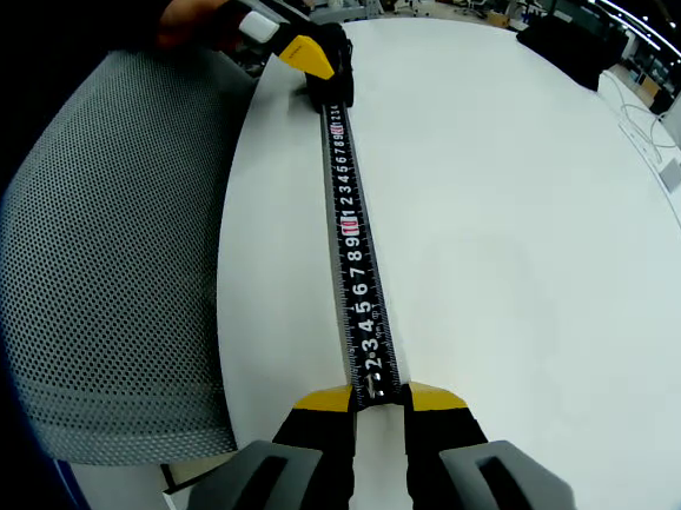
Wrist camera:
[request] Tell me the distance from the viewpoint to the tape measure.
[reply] 5.2 inches
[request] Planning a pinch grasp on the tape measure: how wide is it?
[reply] 1.0 inches
